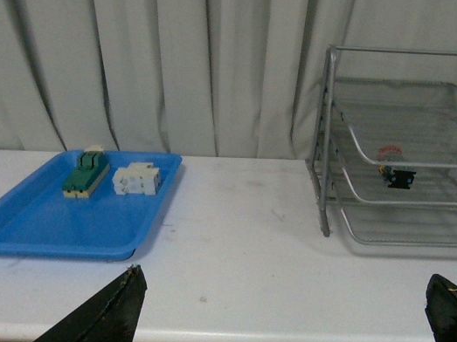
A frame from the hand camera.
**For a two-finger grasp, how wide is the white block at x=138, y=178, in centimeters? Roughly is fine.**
8 cm

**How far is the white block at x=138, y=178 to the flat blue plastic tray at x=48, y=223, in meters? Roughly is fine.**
0.16 m

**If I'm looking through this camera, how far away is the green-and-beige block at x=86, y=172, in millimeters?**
640 mm

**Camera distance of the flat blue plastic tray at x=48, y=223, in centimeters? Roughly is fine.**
56 cm

